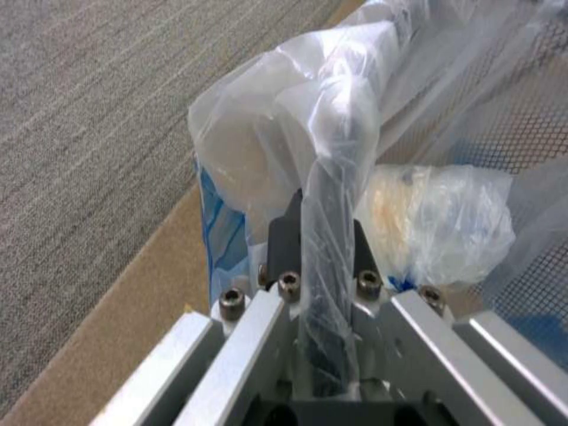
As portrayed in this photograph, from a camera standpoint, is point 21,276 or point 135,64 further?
point 135,64

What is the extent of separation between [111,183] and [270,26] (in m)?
0.496

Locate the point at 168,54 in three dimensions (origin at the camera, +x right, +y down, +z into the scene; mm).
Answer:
(-249, -262, 620)

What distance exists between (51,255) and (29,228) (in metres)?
0.048

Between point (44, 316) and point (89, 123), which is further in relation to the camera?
point (89, 123)

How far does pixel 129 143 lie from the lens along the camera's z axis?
515 millimetres

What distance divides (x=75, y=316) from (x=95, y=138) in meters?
0.236

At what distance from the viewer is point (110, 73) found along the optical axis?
22.21 inches

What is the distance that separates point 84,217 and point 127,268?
97 mm

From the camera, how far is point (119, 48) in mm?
594

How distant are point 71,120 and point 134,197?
16.4 cm

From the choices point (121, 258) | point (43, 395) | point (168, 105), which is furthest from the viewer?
point (168, 105)

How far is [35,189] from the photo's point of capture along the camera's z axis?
1.458ft

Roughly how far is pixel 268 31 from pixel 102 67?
388mm

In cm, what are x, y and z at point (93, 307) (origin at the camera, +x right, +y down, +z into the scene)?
(-26.9, 9.8, 40.3)

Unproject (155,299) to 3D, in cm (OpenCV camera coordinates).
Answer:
(-18.9, 9.3, 42.5)

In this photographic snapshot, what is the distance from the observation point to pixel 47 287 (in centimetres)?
39.8

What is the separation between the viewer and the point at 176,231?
0.475m

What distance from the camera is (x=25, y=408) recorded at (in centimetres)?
34.2

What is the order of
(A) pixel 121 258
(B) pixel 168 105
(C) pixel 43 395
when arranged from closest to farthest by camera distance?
(C) pixel 43 395, (A) pixel 121 258, (B) pixel 168 105

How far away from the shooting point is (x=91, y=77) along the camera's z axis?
0.549 m

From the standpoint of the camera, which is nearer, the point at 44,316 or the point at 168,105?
the point at 44,316

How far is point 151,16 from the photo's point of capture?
2.144ft
